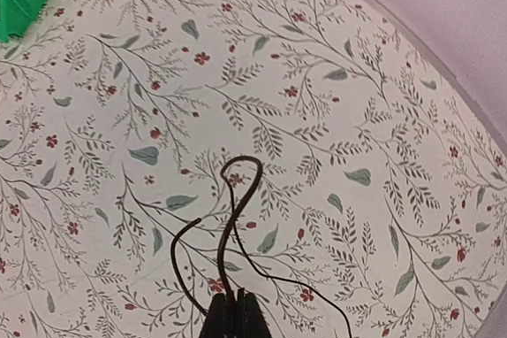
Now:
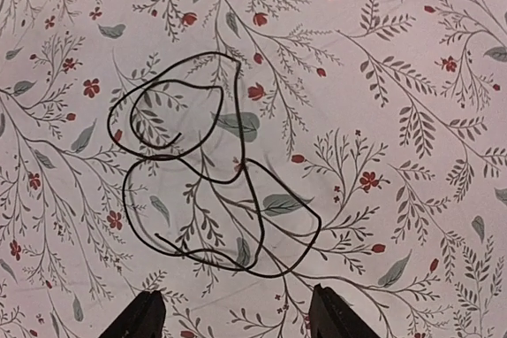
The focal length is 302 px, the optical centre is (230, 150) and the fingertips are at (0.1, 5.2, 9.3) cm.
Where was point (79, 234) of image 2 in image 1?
[49, 242]
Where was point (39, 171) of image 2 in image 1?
[18, 202]
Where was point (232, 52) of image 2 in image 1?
[139, 109]
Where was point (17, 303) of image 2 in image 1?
[2, 311]
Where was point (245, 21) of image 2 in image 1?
[146, 88]
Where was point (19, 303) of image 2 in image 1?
[4, 310]
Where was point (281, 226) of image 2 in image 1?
[180, 217]
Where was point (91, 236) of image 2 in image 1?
[57, 243]
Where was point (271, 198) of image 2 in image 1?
[171, 199]
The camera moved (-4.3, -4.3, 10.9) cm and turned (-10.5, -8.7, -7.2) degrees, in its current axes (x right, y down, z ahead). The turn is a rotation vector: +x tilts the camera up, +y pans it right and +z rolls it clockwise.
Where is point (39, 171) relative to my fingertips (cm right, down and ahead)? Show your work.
Same point in image 1: (18, 202)
Lens distortion: too large to triangulate
Depth by eye: about 22.2 cm
Right of the camera: about -16.4 cm
Down from the camera: about 1.8 cm
Offset = (right, down, depth) - fingertips = (-16.4, 1.8, 22.2) - (0.1, 5.2, 9.3) = (-16.5, -3.4, 12.9) cm
Would closing now pinch that exact spot? no
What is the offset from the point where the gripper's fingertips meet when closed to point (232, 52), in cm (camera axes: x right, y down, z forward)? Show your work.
Same point in image 1: (139, 109)
Lens distortion: too large to triangulate
Depth by eye: about 20.5 cm
Right of the camera: about 0.1 cm
Down from the camera: about -6.9 cm
Offset = (right, down, depth) - fingertips = (0.1, -6.9, 20.5) - (0.1, 5.2, 9.3) = (0.0, -12.1, 11.2) cm
Would closing now pinch that exact spot? no
